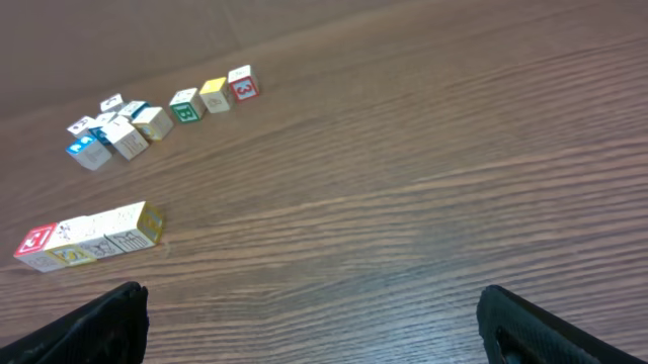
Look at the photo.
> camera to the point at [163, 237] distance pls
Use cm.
About 29.3 cm
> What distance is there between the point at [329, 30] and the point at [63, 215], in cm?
About 42.4 cm
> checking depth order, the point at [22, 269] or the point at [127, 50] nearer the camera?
The point at [22, 269]
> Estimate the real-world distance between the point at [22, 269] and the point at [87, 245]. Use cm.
About 9.9 cm
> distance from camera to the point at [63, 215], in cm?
About 35.8 cm
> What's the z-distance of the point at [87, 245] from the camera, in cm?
About 28.1 cm
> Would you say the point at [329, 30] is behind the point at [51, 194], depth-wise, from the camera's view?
Yep
